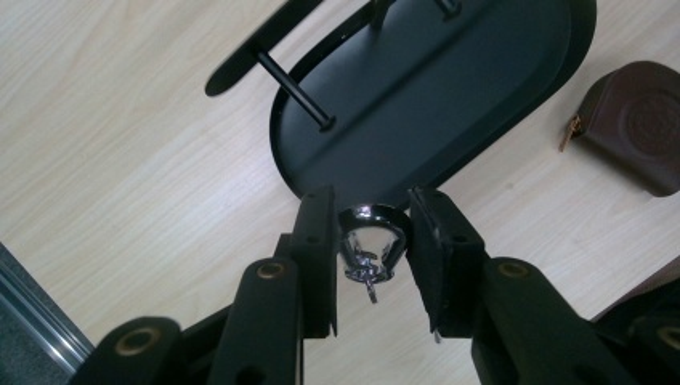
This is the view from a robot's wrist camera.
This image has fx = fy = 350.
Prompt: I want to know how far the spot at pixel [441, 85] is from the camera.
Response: 30.8 centimetres.

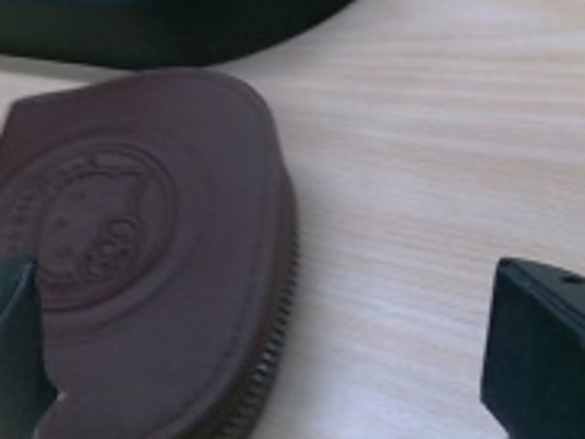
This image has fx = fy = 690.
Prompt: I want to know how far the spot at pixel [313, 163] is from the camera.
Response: 19.2 centimetres.

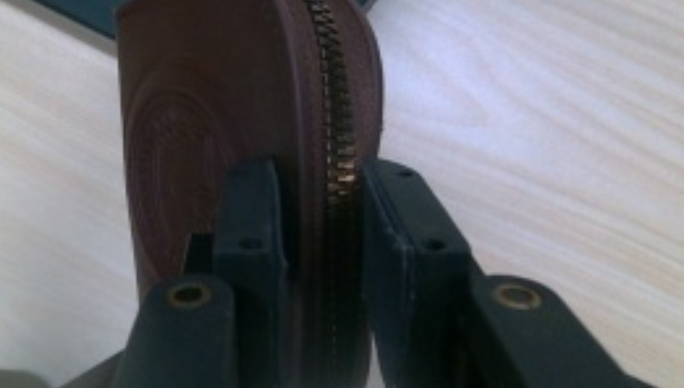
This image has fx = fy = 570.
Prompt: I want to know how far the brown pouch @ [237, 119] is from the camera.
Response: 11.4 centimetres.

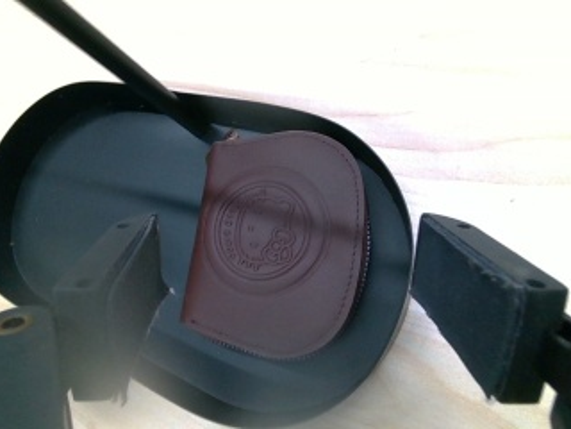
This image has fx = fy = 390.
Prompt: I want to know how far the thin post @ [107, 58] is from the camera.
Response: 16.7 centimetres.

